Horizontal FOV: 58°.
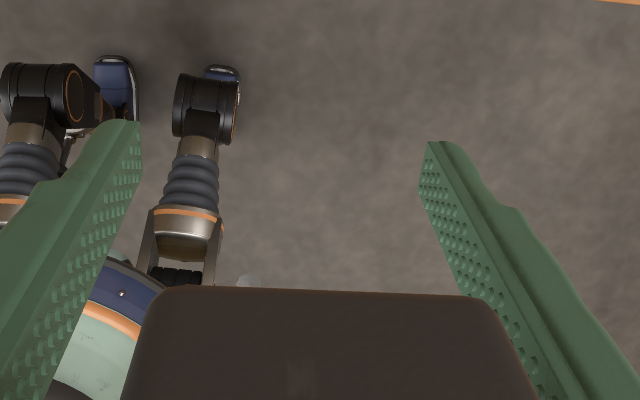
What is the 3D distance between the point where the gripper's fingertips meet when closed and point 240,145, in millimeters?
1378

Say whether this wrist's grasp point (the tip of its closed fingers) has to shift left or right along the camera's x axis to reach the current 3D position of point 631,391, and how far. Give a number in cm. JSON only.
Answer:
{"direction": "right", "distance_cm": 5.8}

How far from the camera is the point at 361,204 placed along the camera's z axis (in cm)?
163.5

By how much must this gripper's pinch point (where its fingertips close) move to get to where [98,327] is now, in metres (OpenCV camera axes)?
(-0.196, 0.131, 0.368)

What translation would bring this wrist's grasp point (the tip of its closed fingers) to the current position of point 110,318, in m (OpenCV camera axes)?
(-0.188, 0.124, 0.376)

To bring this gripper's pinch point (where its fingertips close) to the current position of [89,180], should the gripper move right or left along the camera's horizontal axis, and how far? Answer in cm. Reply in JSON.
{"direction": "left", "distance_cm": 4.1}

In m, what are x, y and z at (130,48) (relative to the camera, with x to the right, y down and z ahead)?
(-0.456, -0.365, 1.387)

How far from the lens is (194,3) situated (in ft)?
4.416

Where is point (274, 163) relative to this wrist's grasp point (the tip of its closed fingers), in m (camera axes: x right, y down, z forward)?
(-0.113, -0.086, 1.389)

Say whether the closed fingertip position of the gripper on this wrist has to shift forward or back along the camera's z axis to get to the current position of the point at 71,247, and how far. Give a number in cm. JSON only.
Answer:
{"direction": "back", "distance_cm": 6.1}

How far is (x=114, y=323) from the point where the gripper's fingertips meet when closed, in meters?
0.439

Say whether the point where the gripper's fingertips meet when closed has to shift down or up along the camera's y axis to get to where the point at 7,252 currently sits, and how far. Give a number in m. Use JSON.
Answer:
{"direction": "down", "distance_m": 0.022}

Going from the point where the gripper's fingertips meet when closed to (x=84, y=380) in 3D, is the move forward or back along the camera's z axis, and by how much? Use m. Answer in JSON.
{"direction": "forward", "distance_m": 0.335}

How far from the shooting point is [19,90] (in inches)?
37.08

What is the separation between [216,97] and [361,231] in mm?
806

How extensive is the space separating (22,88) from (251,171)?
2.292 ft

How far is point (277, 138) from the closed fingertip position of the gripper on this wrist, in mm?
1366

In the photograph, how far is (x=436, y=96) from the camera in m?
1.493

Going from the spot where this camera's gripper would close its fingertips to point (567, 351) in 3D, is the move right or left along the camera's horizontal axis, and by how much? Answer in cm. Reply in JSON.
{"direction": "right", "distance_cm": 5.0}

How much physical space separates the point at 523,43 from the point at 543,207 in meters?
0.497
